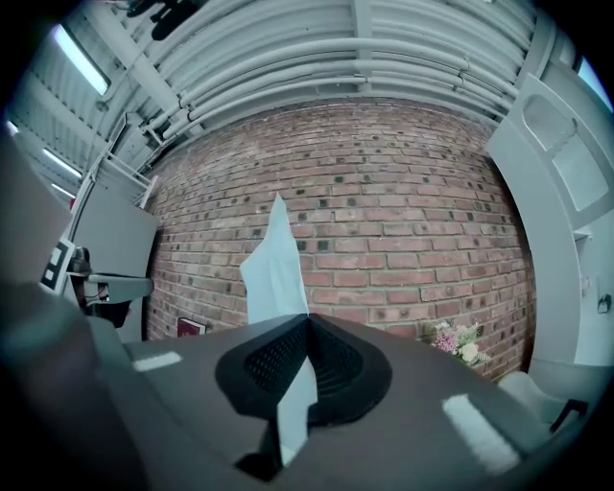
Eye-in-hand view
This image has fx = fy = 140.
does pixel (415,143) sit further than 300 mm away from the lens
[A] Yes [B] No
A
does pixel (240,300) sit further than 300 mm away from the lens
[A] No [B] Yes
B
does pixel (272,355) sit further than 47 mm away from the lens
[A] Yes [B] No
A
